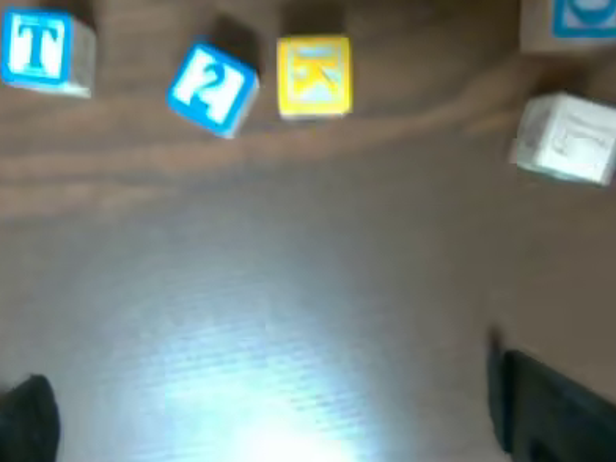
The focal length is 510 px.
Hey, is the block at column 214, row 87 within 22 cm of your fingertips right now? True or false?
True.
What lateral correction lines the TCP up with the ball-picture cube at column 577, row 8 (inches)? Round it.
The lateral shift required before the jaws line up with the ball-picture cube at column 577, row 8 is 5 in right.
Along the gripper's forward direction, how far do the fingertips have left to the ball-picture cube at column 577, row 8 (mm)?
The gripper's remaining advance to be level with the ball-picture cube at column 577, row 8 is 157 mm.
